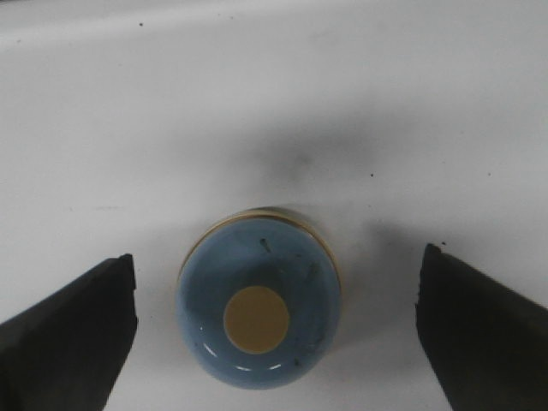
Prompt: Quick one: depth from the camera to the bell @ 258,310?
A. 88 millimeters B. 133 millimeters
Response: B

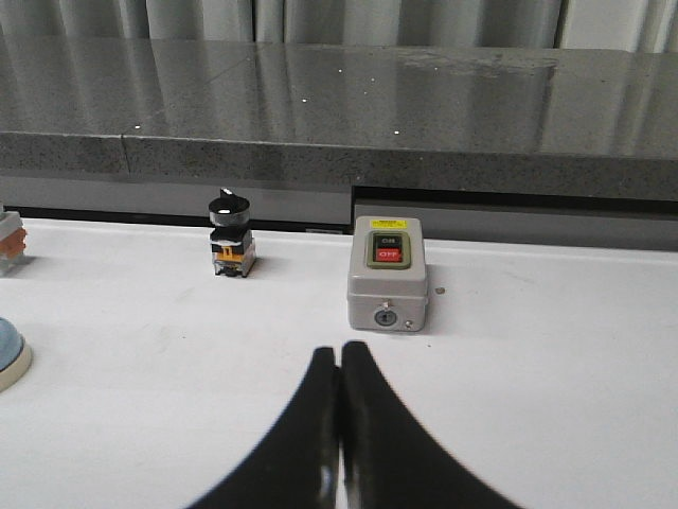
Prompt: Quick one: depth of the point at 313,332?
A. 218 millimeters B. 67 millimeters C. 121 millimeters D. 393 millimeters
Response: D

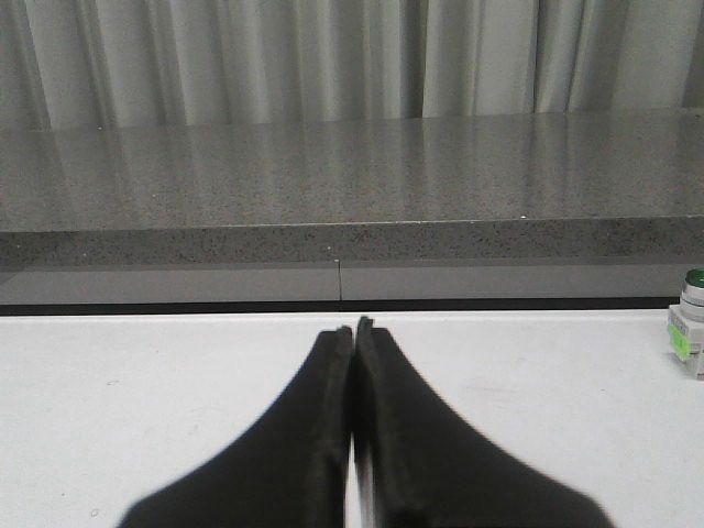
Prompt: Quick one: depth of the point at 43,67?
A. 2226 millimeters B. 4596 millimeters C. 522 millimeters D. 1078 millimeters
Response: D

